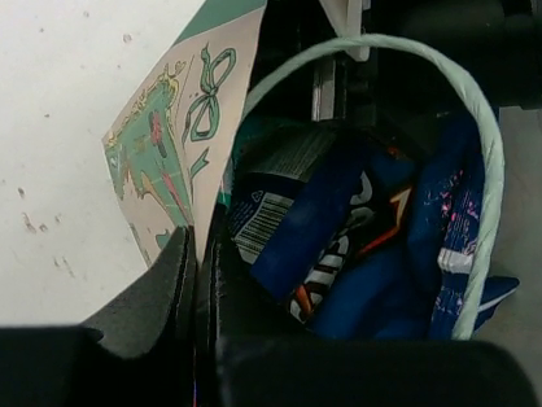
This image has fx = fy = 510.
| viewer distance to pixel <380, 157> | 228 mm |
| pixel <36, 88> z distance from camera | 429 mm |
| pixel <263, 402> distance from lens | 33 mm |
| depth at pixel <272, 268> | 213 mm |
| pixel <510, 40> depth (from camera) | 148 mm |
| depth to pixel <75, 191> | 420 mm |
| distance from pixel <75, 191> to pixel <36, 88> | 101 mm |
